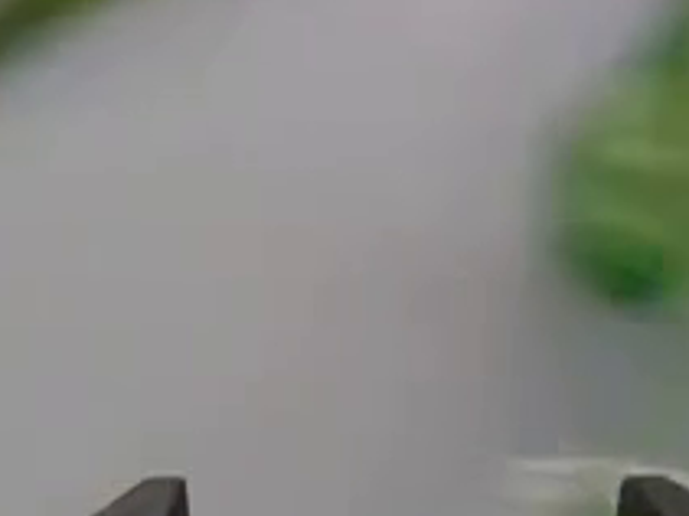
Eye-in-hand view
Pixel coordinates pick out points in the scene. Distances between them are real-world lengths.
The spot at (285, 351) and the spot at (481, 279) are 8 cm apart.
The straight-line distance between the spot at (582, 338) and the spot at (83, 233) is 19 cm.
Measured point to point, the spot at (641, 406) and the spot at (17, 119) are 27 cm apart.
